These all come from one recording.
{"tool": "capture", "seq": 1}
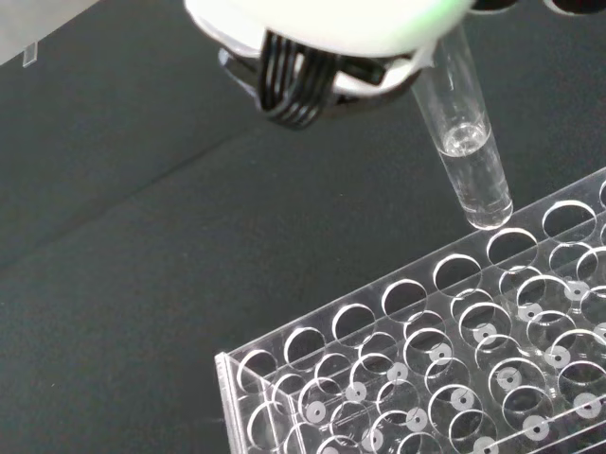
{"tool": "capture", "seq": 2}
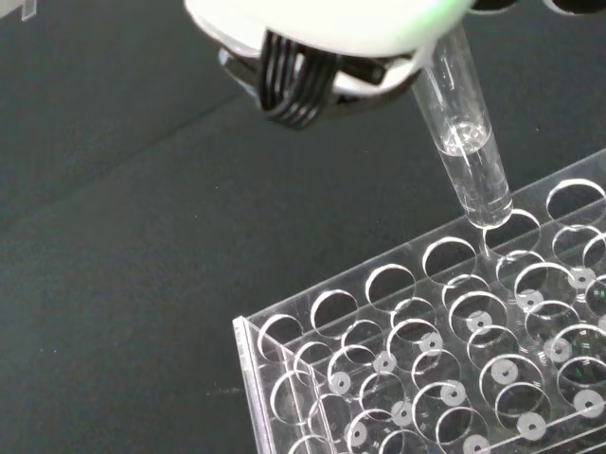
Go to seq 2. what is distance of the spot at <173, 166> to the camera Looks like 16.1 in.
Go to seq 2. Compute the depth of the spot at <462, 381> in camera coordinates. Somewhere near 10.0 in.
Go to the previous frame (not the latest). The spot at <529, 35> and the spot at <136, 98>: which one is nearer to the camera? The spot at <529, 35> is nearer the lens.
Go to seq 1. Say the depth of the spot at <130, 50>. It's 22.7 in away.
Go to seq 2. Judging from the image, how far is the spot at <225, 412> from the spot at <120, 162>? It comes to 8.7 in.
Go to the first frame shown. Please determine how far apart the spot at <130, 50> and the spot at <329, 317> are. approx 17.0 in
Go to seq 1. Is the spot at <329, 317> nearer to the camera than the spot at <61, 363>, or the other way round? the spot at <329, 317>
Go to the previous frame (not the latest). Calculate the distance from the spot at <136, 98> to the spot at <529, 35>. I'd say 13.1 in.
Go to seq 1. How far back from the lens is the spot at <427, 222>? 13.3 in.
